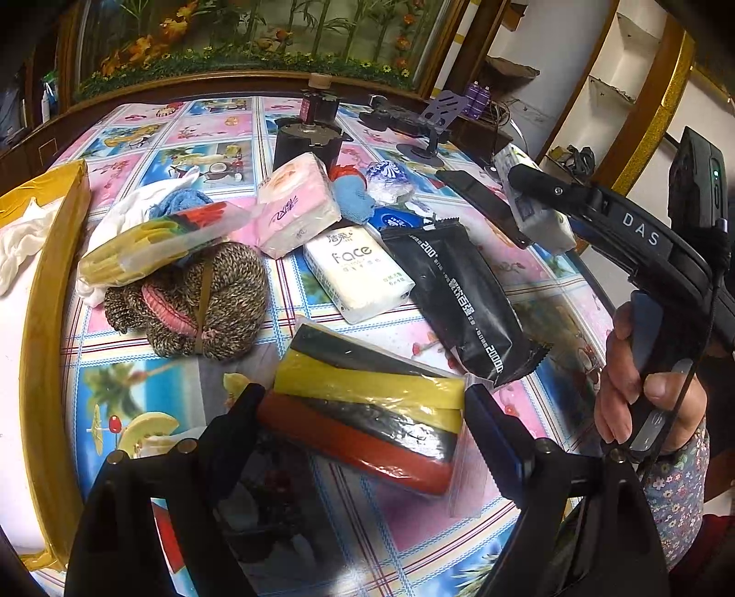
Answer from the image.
The point at [489, 304] sits 16 centimeters from the camera.
In camera coordinates, the point at [388, 179] has a depth of 25 centimeters.
Looking through the camera, the point at [310, 378] is about 11 centimeters away.
